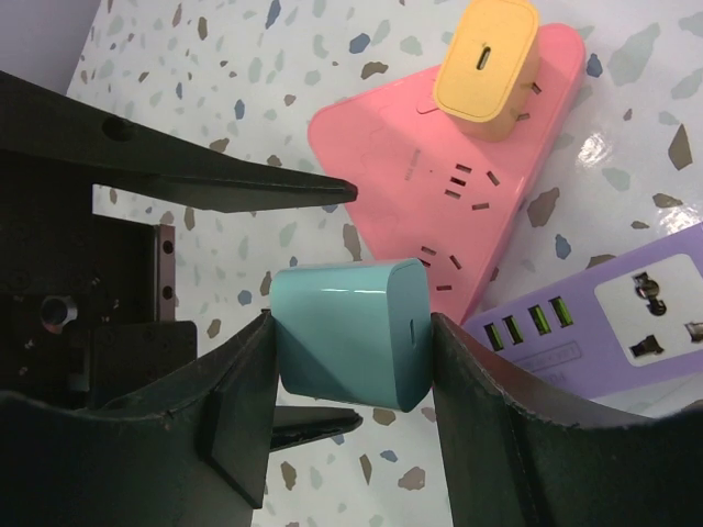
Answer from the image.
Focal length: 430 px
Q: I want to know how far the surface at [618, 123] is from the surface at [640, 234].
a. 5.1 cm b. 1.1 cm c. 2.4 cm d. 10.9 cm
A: a. 5.1 cm
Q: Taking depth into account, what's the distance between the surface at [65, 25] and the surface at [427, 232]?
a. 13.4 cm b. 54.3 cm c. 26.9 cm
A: b. 54.3 cm
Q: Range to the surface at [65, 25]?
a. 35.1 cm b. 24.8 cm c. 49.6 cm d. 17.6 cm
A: c. 49.6 cm
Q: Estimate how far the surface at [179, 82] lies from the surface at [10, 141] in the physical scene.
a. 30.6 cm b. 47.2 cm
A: a. 30.6 cm
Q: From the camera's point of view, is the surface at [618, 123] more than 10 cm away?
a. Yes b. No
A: a. Yes
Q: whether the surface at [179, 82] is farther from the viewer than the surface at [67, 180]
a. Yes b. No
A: a. Yes
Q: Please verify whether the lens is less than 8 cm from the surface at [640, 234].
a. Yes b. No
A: b. No
